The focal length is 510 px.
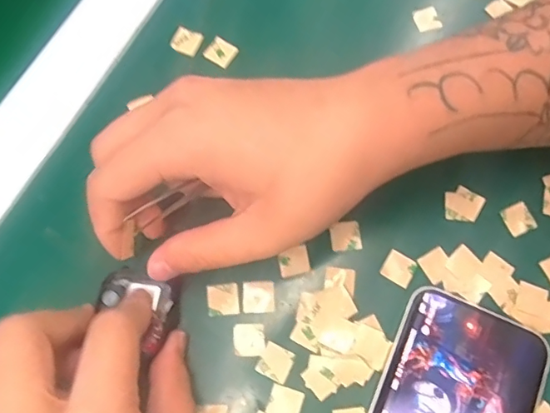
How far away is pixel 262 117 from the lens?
20.5 cm

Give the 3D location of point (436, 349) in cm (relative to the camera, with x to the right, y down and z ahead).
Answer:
(7.7, 6.8, 24.1)

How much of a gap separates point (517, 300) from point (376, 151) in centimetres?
11.7

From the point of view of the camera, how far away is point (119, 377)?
18.6 cm

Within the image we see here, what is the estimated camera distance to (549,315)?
0.253 m

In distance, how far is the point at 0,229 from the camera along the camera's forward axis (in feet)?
0.852

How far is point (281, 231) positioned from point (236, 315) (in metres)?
0.065

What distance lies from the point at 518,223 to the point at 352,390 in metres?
0.125

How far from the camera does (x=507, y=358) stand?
24.0 cm

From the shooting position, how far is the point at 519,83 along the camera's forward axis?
8.59 inches

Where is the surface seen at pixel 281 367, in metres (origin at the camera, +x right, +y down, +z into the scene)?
(0.003, 0.077, 0.245)

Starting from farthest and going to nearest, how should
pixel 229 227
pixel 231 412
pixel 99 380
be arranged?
pixel 231 412 > pixel 229 227 > pixel 99 380

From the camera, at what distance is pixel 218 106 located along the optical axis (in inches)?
8.01

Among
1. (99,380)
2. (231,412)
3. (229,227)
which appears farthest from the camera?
(231,412)

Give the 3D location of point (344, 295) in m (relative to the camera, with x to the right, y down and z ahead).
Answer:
(0.035, 0.044, 0.254)

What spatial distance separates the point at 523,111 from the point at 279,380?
0.167 metres

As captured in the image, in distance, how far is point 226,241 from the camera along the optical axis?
216 mm

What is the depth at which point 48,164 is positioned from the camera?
27.7 centimetres

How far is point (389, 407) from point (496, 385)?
5.2 cm

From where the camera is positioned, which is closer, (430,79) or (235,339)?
(430,79)

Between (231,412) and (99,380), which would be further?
(231,412)

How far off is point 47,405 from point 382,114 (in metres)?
0.167

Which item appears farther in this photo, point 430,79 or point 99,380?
point 430,79
